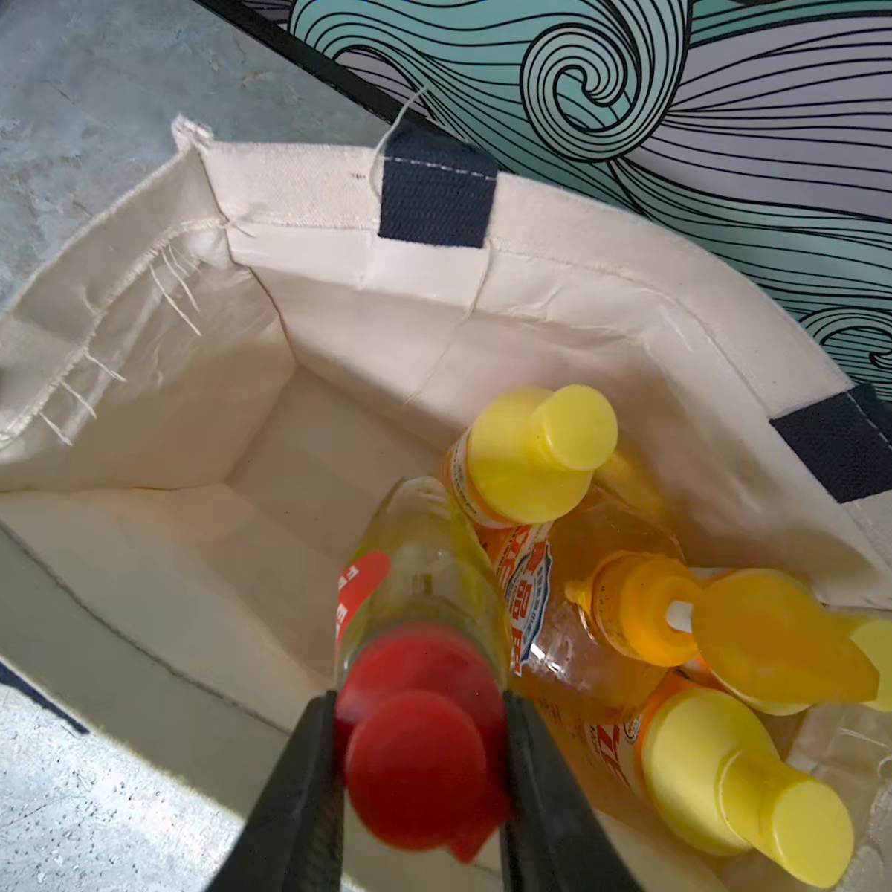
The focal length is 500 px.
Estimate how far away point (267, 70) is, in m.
0.451
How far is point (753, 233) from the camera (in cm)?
41.9
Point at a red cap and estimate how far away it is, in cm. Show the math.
Pixel: (420, 716)
Edges: (340, 749), (506, 739)
Span in the image = sqrt((506 - 340)**2 + (749 - 739)**2) = 166 px
Real span ~ 2.7 cm
Distance from the camera = focal length * real span / span in the image = 500 * 2.7 / 166 = 8.1 cm
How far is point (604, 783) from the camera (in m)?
0.190
